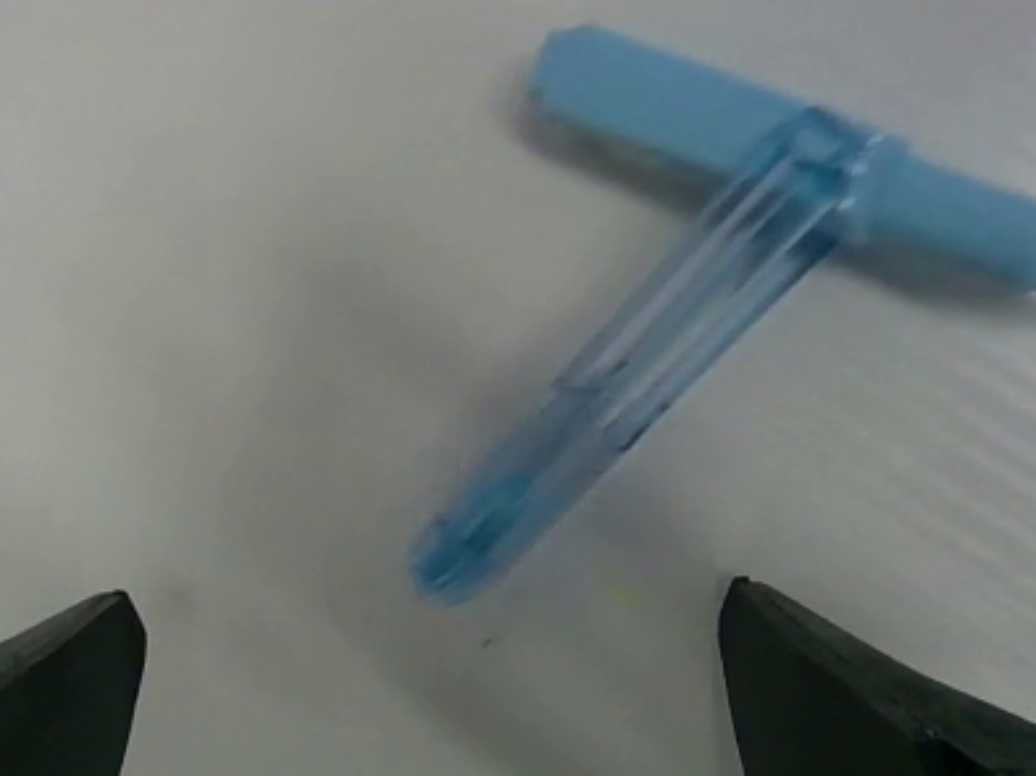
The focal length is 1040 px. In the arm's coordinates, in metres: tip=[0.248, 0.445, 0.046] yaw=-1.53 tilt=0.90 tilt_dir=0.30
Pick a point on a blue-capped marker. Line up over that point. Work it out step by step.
Blue-capped marker: at (661, 109)
Where the gripper would land: (457, 601)
Gap right in the picture ≈ 0.035 m
Gap up in the picture ≈ 0.068 m
Picture right, in the arm's axes = (cos(yaw), sin(yaw)) = (cos(-1.53), sin(-1.53)) = (0.041, -0.999)
Picture up, in the arm's axes = (-sin(yaw), cos(yaw)) = (0.999, 0.041)
Move = gap right * picture right + gap up * picture up = 0.035 * (0.041, -0.999) + 0.068 * (0.999, 0.041) = (0.069, -0.032) m
New position = tip + move = (0.248, 0.445) + (0.069, -0.032) = (0.317, 0.413) m
Length of the move = sqrt(0.069^2 + (-0.032)^2) = 0.076 m
Lined up before the move (within 0.02 m)? 0.076 >= 0.02, so no
